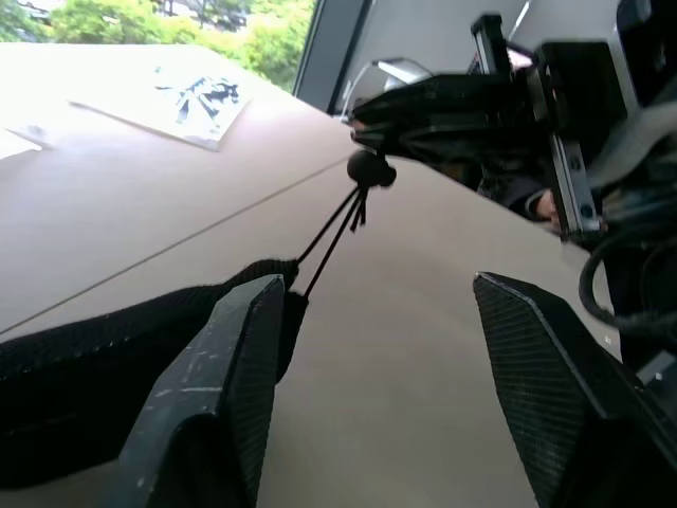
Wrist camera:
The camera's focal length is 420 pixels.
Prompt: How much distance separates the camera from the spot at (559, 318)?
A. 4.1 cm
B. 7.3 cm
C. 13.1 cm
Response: B.

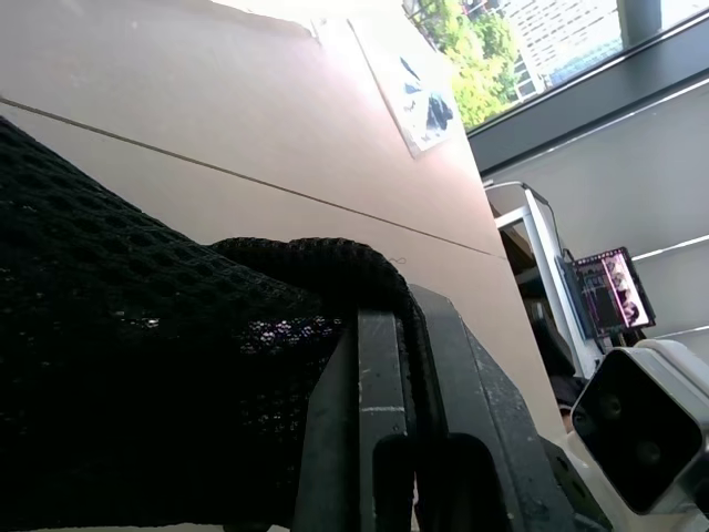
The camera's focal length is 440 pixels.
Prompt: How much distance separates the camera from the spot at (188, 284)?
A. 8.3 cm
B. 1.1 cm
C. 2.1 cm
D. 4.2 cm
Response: A.

